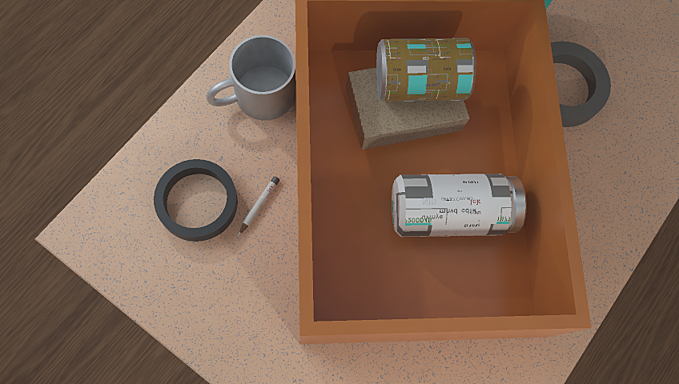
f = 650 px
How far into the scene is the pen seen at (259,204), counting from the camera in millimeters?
approx. 799 mm

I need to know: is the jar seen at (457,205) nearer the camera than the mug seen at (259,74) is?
yes

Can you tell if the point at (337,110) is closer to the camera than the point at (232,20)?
yes

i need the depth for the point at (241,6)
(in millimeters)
approx. 1632 mm

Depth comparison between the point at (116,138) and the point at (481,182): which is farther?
the point at (116,138)

